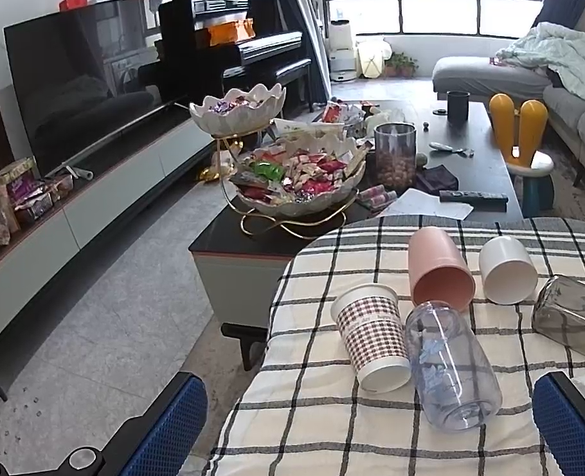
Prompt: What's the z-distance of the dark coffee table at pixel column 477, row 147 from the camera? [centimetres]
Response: 109.1 cm or so.

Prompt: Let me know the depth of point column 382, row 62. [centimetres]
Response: 429.7 cm, roughly.

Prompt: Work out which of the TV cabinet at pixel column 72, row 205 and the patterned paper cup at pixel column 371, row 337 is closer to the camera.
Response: That's the patterned paper cup.

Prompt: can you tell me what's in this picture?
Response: it's a living room seen from a robot's gripper, with several cups and clear containers lying on a checked cloth in front, and a dark coffee table with bowls of candy, a tv and a grey sofa behind.

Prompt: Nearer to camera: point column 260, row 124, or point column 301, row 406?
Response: Point column 301, row 406 is nearer the lens.

